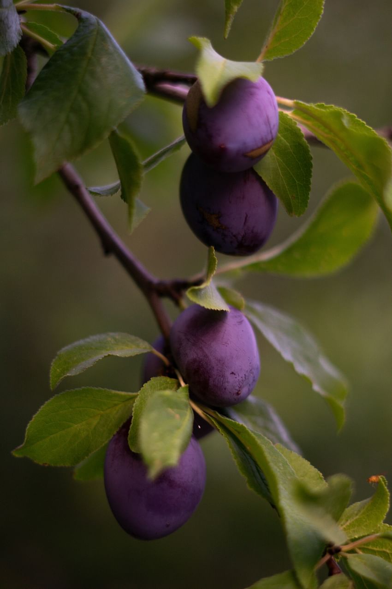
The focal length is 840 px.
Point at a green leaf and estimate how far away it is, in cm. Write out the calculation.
Location: (79, 95)
Edge pixels: (36, 179), (109, 34)
Size in the image = √((109 - 36)² + (179 - 34)²) = 162 px
True size ≈ 5.4 cm
Distance from the camera = focal length · true size / size in the image = 840 · 5.4 / 162 = 28.0 cm
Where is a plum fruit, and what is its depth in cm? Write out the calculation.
Location: (149, 494)
Edge pixels: (104, 475), (198, 502)
Size in the image = √((198 - 104)² + (502 - 475)²) = 98 px
True size ≈ 3.6 cm
Distance from the camera = focal length · true size / size in the image = 840 · 3.6 / 98 = 30.9 cm
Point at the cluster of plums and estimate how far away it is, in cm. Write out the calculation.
Location: (199, 329)
Edge pixels: (154, 537), (249, 81)
Size in the image = √((249 - 154)² + (537 - 81)²) = 466 px
True size ≈ 17.2 cm
Distance from the camera = focal length · true size / size in the image = 840 · 17.2 / 466 = 31.0 cm
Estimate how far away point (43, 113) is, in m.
0.28
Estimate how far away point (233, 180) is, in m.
0.32
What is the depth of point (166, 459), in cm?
24.7
